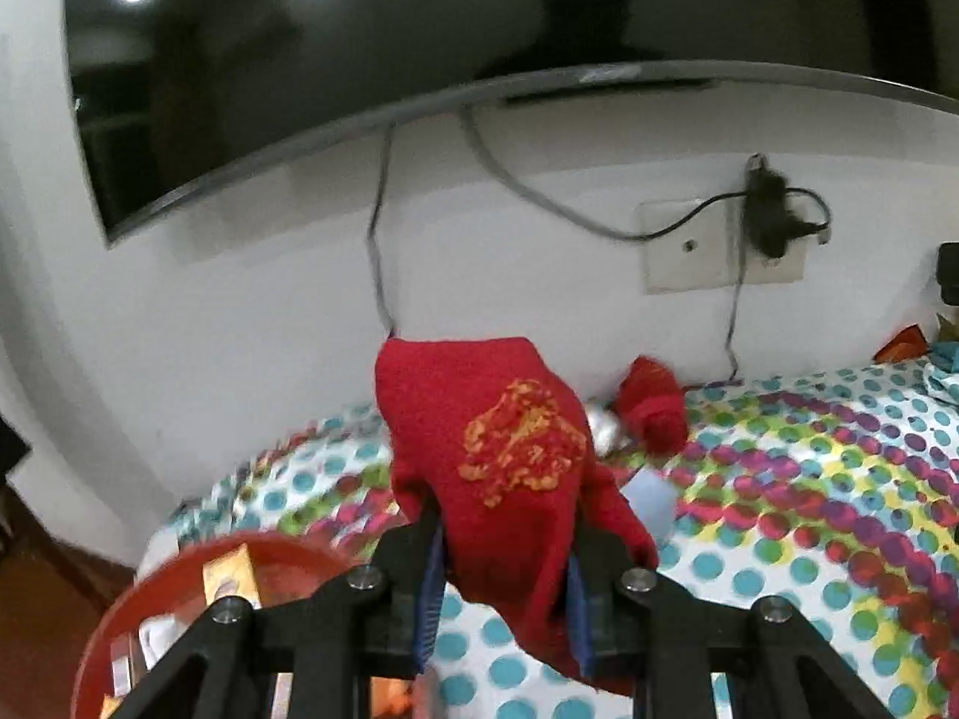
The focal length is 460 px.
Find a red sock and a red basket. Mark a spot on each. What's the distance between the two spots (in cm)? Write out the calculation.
Red sock: at (508, 450), depth ≈ 9.2 cm
Red basket: at (159, 599), depth ≈ 29.8 cm
Difference across the image ≈ 37.6 cm
Depth difference = 29.8 - 9.2 = 20.6 cm
Distance = √(difference across the image² + depth difference²) = √(37.6² + 20.6²) = 42.9 cm
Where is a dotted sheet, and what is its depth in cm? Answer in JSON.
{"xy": [769, 488], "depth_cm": 32.8}
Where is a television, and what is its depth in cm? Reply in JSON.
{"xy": [508, 4], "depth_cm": 21.6}
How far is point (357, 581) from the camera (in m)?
0.07
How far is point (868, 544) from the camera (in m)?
0.25
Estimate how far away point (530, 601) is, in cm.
8.9
